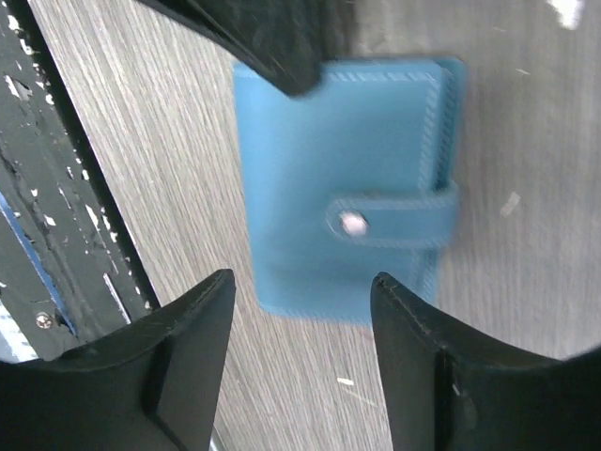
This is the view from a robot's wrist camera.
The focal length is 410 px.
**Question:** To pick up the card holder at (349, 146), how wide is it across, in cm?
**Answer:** 7.5

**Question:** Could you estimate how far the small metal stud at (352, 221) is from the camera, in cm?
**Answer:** 13.7

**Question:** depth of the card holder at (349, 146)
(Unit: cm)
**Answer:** 12.9

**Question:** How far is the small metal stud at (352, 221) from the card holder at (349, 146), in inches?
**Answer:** 1.0

